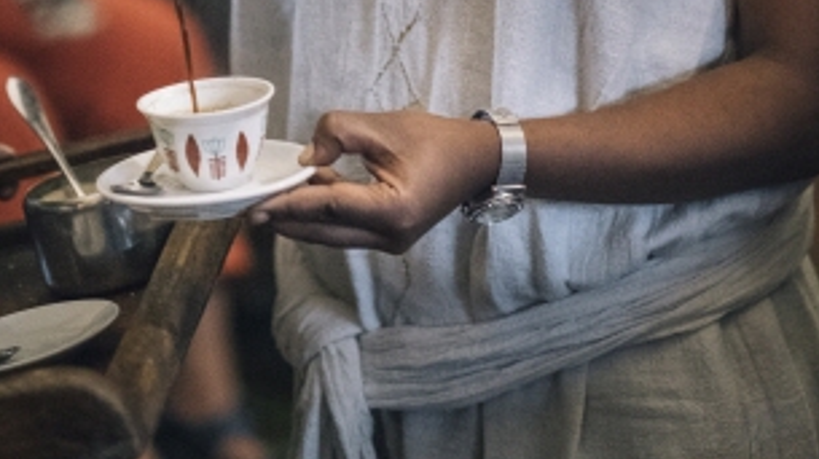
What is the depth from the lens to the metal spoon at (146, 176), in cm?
179.9
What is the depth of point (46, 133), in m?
2.018
